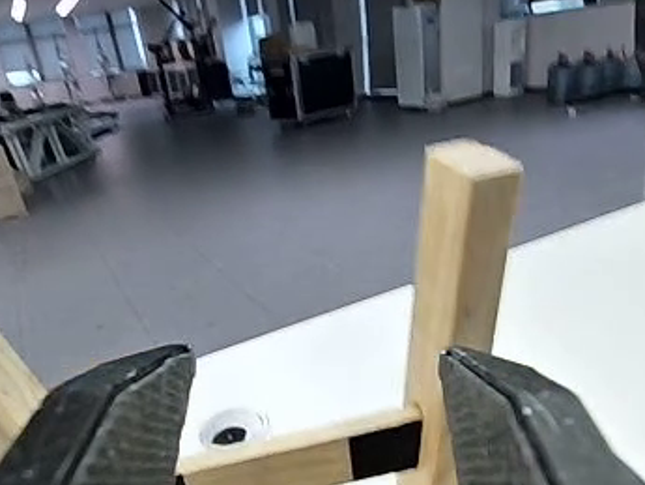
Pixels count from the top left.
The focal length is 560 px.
[request] What is the Euclidean distance between the spot at (139, 431) and the spot at (94, 403) in centimeters?
[reply] 0.8 centimeters
[request] Checking: how far is the spot at (94, 403) from my camera right now in centimeters?
[reply] 7.0 centimeters
[request] Quick one: depth of the spot at (152, 392) in centimeters?
[reply] 8.1 centimeters
[request] I'd like the distance from the camera to the spot at (466, 446). Report lengths in centimeters.
[reply] 8.1 centimeters
[request] How far would I have to move to get from the spot at (466, 446) to the spot at (51, 414) in a straight line in centimeters?
[reply] 5.8 centimeters
